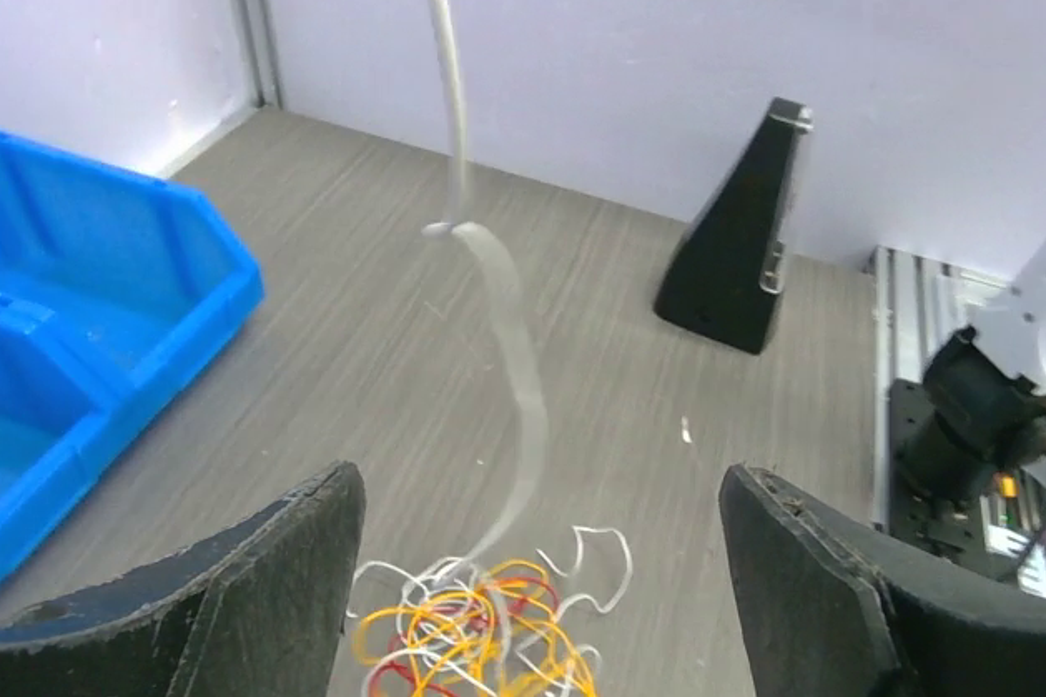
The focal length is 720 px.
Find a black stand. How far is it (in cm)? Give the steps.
Location: (720, 286)
Edges: (705, 336), (794, 103)
Span in pixels = sqrt((794 - 705)^2 + (336 - 103)^2) = 249 px
Physical span ≈ 20.5 cm
Distance from the camera = focal length * physical span / span in pixels = 720 * 20.5 / 249 = 59.3 cm
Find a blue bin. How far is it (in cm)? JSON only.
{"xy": [60, 273], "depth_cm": 59.7}
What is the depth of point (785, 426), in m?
0.59
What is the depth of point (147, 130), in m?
0.71
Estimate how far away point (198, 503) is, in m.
0.48
